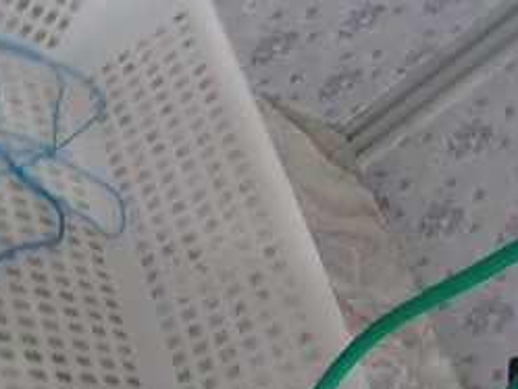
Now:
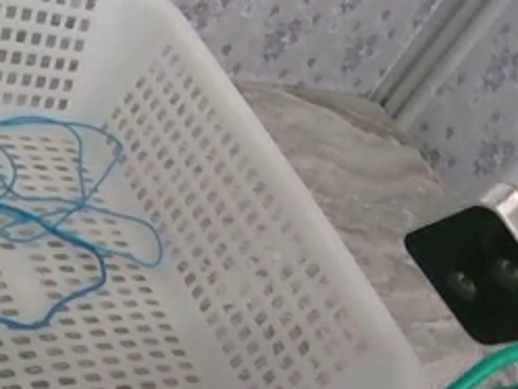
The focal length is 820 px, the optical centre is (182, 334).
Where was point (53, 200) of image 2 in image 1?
[22, 139]
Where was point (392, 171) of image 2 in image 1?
[345, 207]
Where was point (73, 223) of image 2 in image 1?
[39, 169]
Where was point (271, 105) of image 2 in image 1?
hidden
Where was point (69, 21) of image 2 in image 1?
out of view
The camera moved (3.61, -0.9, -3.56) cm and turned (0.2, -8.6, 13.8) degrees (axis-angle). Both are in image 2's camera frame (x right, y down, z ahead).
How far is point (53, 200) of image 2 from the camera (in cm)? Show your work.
Same point in image 1: (22, 139)
Lens distortion: small
With the camera's turn undone = (22, 139) rotated by (-0.2, 8.6, -13.8) degrees = (106, 174)
Shift in x = 106 - 53 = 53 px
Pixels from centre = 106 - 182 = -76 px
Depth = (focal length * move right - pixels from centre * move ahead) / shift = (820 * 3.61 - (-76) * (-3.56)) / 53 = (2960.2 - 270.56) / 53 = 2689.64 / 53 = 50.7 cm
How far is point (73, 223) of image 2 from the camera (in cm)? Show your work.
Same point in image 1: (39, 169)
Lens distortion: small
With the camera's turn undone = (39, 169) rotated by (-0.2, 8.6, -13.8) degrees = (128, 198)
Shift in x = 128 - 73 = 55 px
Pixels from centre = 128 - 182 = -54 px
Depth = (focal length * move right - pixels from centre * move ahead) / shift = (820 * 3.61 - (-54) * (-3.56)) / 55 = (2960.2 - 192.24) / 55 = 2767.96 / 55 = 50.3 cm
